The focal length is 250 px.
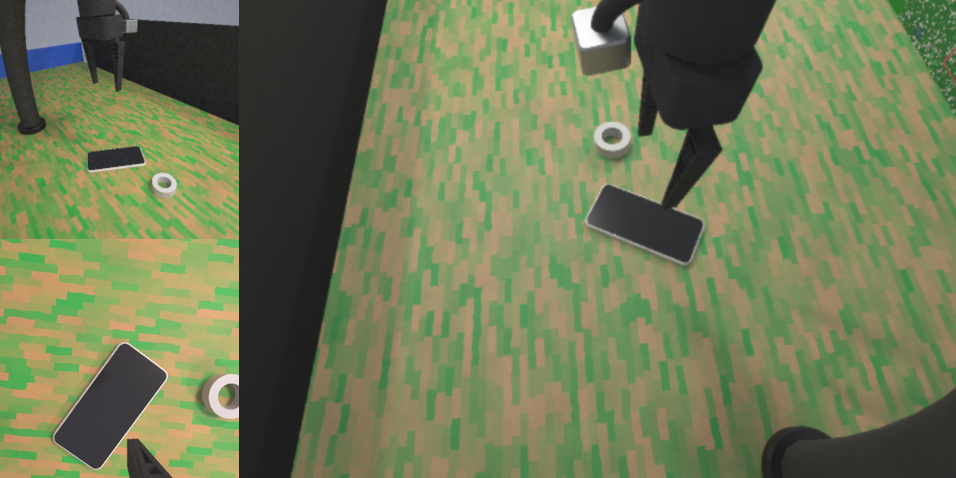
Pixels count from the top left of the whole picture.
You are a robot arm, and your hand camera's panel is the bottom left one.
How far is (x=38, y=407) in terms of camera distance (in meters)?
0.299

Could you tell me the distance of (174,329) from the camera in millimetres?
315

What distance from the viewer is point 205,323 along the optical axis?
319 millimetres

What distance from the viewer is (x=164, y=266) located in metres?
0.313

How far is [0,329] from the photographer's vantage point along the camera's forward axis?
0.294 metres

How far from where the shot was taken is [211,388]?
30.1cm

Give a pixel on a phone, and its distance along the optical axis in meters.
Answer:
[110,405], 0.300 meters

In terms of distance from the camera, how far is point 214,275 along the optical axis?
0.319 metres

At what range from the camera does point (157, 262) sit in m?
0.312
